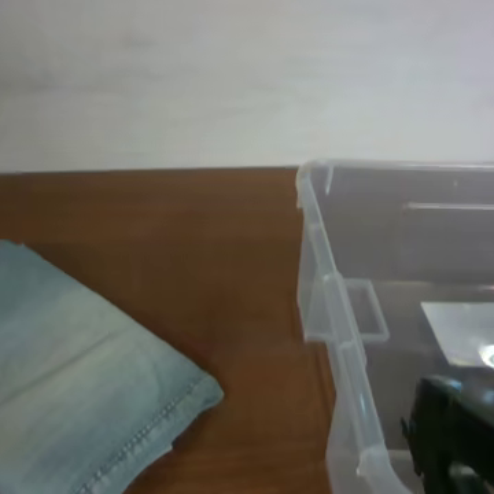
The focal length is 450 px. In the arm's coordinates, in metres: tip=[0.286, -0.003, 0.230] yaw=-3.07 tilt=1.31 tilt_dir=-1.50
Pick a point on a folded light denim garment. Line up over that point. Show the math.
Folded light denim garment: pixel (45, 371)
Where the gripper would land: below the image
Error right in the image ~ -0.116 m
Error up in the image ~ 0.145 m
Image right, in the arm's axes = (cos(yaw), sin(yaw)) = (cos(-3.07), sin(-3.07)) = (-0.997, -0.072)
Image up, in the arm's axes = (-sin(yaw), cos(yaw)) = (0.072, -0.997)
Move = error right * image right + error up * image up = -0.116 * (-0.997, -0.072) + 0.145 * (0.072, -0.997) = (0.126, -0.136) m
Target = tip + move = (0.286, -0.003) + (0.126, -0.136) = (0.412, -0.139) m
Length of the move = sqrt(0.126**2 + (-0.136)**2) = 0.185 m
Already lined up (within 0.02 m)? 0.185 >= 0.02, so no
